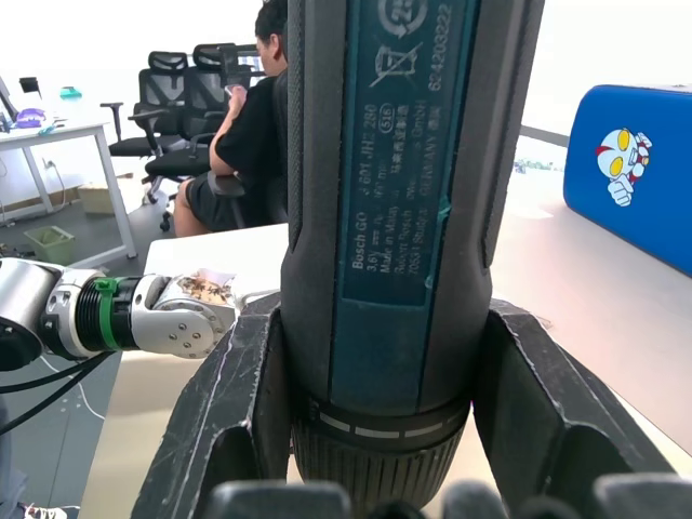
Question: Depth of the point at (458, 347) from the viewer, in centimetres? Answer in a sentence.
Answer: The depth at the point at (458, 347) is 7.0cm.

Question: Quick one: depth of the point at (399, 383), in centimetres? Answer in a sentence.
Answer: The point at (399, 383) appears at a camera distance of 6.9cm.

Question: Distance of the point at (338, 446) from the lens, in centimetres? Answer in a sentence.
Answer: The camera's distance to the point at (338, 446) comes out to 7.6cm.

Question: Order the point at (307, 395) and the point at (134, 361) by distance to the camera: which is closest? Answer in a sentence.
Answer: Between the point at (307, 395) and the point at (134, 361), the one more in the foreground is the point at (307, 395).

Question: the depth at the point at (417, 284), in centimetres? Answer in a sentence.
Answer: The camera's distance to the point at (417, 284) comes out to 6.2cm.

